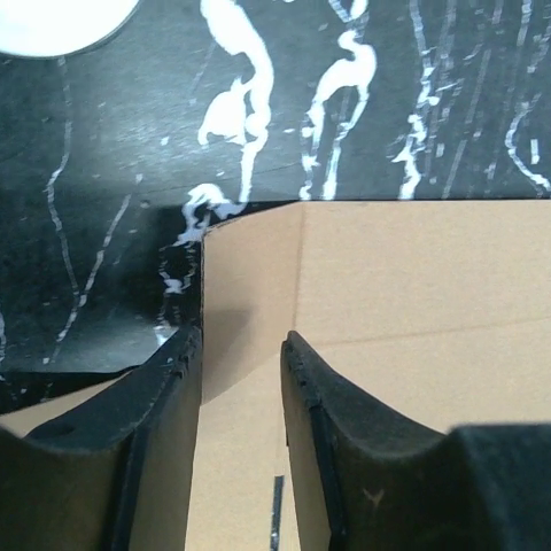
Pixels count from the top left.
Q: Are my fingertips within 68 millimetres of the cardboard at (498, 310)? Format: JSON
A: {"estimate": false}
